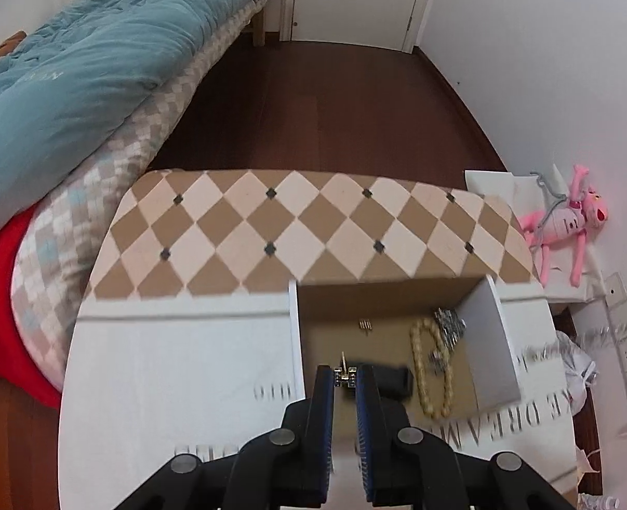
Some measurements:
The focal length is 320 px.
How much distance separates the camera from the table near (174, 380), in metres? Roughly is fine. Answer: 0.26 metres
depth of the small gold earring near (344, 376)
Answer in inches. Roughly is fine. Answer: 9 inches
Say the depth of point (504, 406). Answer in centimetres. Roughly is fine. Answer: 20 centimetres
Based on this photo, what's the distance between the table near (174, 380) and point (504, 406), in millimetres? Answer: 294 millimetres
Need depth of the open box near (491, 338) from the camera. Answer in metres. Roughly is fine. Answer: 0.25 metres
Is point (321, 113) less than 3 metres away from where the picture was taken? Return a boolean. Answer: true
